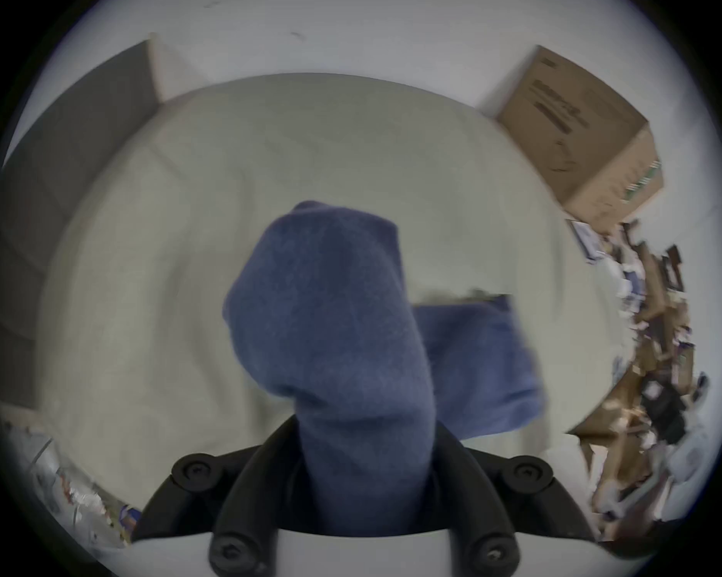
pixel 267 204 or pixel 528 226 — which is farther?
pixel 528 226

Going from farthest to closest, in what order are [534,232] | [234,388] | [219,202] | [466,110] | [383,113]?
[466,110]
[383,113]
[534,232]
[219,202]
[234,388]

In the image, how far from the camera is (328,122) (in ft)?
1.24

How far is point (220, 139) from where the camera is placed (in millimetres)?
319

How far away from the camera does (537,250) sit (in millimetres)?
353

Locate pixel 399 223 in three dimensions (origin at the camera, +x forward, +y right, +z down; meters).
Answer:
(0.296, 0.054, -0.091)

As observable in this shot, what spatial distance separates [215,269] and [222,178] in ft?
0.56

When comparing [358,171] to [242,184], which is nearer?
[242,184]

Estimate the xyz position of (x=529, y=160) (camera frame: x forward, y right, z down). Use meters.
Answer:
(0.562, 0.626, -0.482)

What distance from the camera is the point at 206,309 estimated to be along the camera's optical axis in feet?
0.68

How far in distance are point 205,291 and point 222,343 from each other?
0.07 meters

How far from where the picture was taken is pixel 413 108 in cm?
48.5

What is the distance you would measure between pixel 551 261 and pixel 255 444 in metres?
0.59

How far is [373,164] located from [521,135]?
0.77 m

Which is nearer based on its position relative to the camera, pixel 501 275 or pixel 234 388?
pixel 234 388

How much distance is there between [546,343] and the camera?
0.28 m

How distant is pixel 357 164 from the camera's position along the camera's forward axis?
33.1 centimetres

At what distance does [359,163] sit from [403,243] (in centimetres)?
17.1

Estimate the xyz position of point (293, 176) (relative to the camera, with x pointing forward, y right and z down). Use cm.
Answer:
(29.8, -10.4, -17.2)

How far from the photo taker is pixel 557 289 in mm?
331

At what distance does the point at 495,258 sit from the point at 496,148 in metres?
0.47

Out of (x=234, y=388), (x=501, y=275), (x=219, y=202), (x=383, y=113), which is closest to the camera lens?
(x=234, y=388)

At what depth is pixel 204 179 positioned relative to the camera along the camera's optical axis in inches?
10.73
